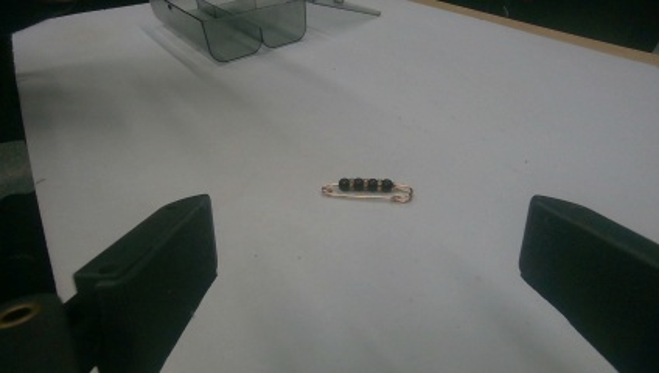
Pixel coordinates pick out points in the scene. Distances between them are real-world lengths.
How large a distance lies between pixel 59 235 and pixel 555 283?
0.762ft

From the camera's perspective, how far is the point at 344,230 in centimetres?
18.7

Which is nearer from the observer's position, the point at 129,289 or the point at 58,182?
the point at 129,289

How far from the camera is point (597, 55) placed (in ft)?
1.172

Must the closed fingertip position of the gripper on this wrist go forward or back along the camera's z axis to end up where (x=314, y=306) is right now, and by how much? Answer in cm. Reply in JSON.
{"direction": "forward", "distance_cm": 4.2}

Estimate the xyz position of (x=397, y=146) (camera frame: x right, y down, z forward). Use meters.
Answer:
(0.050, -0.029, 0.243)

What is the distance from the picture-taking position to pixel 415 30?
1.385 ft

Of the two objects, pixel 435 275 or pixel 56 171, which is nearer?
pixel 435 275

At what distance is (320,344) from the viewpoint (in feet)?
0.464

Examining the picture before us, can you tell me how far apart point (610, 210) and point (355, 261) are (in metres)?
0.151

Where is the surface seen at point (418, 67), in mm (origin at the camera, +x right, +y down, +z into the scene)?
(92, -121, 340)

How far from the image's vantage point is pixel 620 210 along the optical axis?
19.1 cm

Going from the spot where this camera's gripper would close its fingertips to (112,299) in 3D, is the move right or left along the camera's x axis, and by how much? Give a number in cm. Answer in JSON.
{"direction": "left", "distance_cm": 4.2}

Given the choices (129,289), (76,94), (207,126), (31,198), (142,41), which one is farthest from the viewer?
(142,41)

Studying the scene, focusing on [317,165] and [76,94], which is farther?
[76,94]

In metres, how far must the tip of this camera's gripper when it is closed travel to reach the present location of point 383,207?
0.090

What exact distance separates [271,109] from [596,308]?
25.3 cm

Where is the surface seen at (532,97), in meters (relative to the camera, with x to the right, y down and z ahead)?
(0.178, -0.079, 0.291)

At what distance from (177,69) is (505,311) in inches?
13.98

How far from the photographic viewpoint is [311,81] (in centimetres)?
32.1

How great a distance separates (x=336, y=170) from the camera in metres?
0.225

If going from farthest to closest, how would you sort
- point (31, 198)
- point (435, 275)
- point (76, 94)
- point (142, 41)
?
point (142, 41), point (76, 94), point (31, 198), point (435, 275)

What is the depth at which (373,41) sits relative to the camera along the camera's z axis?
0.394 metres

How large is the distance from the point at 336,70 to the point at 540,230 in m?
0.286

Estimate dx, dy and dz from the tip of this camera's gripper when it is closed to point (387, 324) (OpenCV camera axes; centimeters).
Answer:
(1.7, 5.1, 3.5)

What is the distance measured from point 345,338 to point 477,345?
55 mm

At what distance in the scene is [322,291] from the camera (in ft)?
0.524
